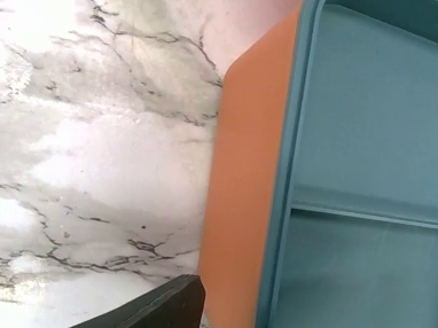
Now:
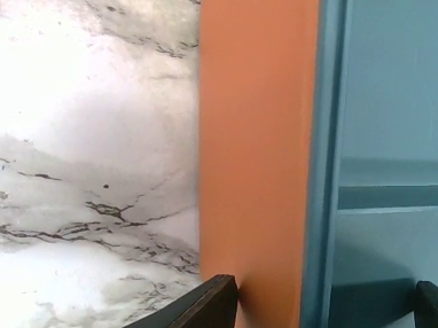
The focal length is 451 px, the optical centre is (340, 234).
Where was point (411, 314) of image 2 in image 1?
moved
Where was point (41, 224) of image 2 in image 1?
[93, 257]
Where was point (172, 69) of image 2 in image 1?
[196, 135]
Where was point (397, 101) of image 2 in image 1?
[355, 147]
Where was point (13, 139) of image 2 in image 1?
[76, 191]
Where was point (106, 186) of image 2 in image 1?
[143, 227]
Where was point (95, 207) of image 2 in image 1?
[135, 243]
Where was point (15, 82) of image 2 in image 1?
[80, 149]
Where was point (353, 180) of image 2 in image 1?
[325, 205]
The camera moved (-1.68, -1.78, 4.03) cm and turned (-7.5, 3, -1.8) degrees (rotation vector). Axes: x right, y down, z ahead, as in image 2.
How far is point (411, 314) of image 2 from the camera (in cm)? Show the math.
In image 1: it moved, so can't triangulate
Depth ~ 14.7 cm
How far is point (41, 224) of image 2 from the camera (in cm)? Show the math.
In image 1: (93, 257)
Lens distortion: small
With the camera's turn undone = (93, 257) rotated by (7.5, -3, 1.8) degrees = (61, 189)
Shift in y = 189 - 224 = -35 px
Pixels from centre = 189 - 234 = -45 px
Depth = (focal length * move down - pixels from centre * move ahead) / shift = (451 * (-1.78) - (-45) * 4.03) / (-35) = (-802.78 - (-181.35)) / (-35) = -621.43 / (-35) = 17.8 cm
